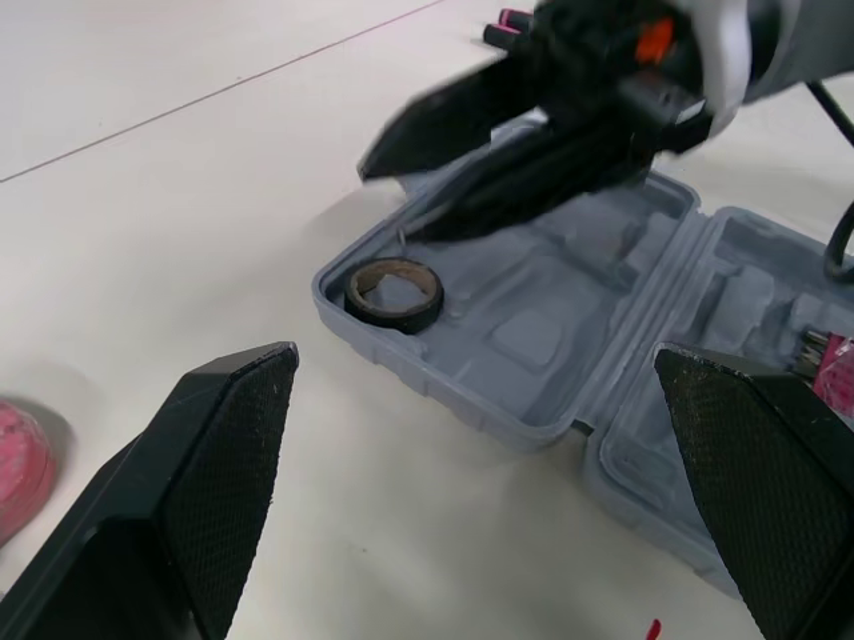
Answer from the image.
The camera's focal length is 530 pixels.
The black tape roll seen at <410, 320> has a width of 1.7 in.
